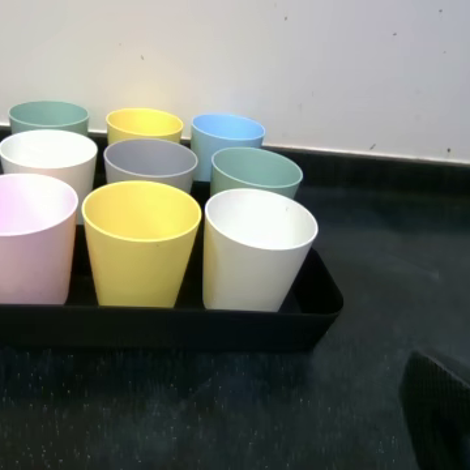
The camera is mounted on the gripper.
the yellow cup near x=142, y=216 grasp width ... 6.2 cm
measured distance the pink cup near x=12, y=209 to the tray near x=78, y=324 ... 9.3 cm
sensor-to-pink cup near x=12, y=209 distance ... 28.9 cm
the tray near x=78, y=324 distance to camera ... 26.6 cm
